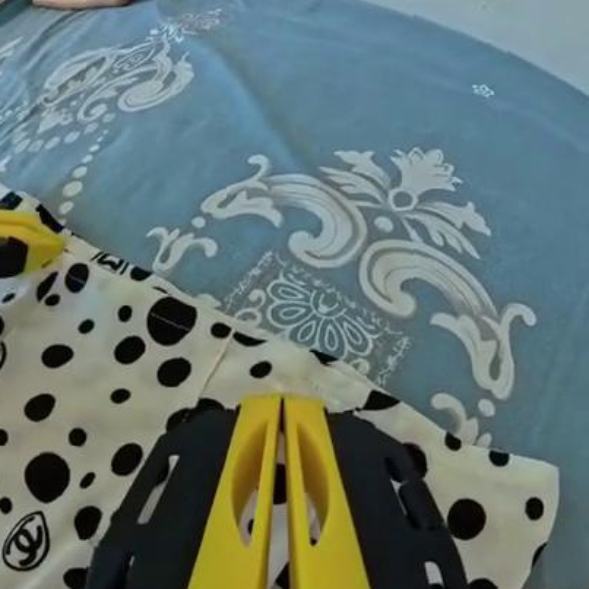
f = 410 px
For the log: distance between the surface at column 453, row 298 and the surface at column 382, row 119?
I'd say 7.7 in.
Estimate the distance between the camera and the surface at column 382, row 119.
It's about 14.5 in away.
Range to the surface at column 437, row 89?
Somewhere near 15.7 in.
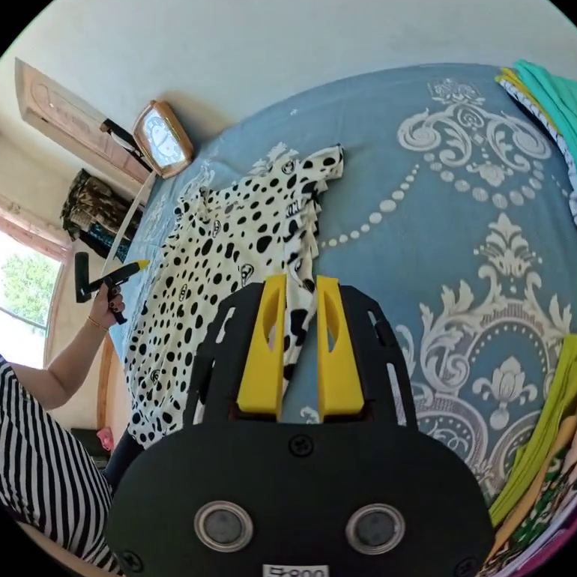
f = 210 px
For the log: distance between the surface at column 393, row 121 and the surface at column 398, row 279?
I'd say 11.6 in.
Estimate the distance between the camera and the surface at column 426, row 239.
It's about 7.5 in away.
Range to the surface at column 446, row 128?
Somewhere near 8.1 in.
